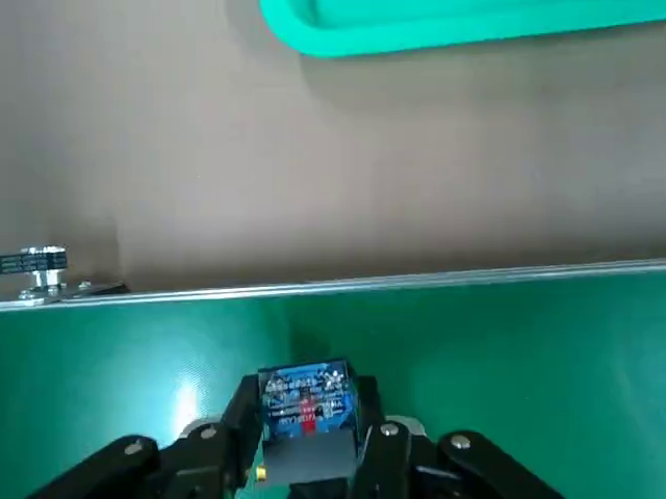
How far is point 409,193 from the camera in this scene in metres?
0.24

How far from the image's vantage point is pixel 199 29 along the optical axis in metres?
0.24

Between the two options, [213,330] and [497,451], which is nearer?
[497,451]

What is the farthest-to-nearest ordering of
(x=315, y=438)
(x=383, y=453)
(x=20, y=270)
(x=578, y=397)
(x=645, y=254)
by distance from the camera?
(x=645, y=254)
(x=20, y=270)
(x=578, y=397)
(x=315, y=438)
(x=383, y=453)

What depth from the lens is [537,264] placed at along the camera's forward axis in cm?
24.3

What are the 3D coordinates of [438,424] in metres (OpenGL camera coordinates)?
(0.049, -0.081, -0.188)

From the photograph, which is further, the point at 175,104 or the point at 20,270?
the point at 175,104

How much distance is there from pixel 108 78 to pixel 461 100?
0.22 meters

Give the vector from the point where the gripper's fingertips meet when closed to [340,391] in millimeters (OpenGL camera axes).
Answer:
(11, 5, 12)

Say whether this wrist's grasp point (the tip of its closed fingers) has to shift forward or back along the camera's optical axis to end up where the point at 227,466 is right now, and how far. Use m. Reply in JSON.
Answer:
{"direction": "back", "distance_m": 0.050}

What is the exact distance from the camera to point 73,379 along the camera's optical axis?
0.19 meters

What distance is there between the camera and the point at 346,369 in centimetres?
14.7

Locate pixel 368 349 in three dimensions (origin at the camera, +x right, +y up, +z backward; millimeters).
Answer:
(16, -46, -187)

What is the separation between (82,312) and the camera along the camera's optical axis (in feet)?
0.63

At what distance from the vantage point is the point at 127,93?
25.1cm

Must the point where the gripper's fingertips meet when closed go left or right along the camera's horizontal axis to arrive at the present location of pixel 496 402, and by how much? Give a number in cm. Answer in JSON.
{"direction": "right", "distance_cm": 8.4}

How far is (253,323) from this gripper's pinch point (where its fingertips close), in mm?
49

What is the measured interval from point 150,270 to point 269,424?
0.16 meters

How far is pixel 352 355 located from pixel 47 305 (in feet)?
0.48

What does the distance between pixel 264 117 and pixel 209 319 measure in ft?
0.42

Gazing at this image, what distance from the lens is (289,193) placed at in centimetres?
24.9

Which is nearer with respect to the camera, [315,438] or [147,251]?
[315,438]

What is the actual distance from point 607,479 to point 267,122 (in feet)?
0.84

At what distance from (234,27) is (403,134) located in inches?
4.78

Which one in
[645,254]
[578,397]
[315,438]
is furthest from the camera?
[645,254]

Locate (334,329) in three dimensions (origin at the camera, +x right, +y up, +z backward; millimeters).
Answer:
(0, -36, -187)

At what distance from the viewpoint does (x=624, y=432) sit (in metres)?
0.18
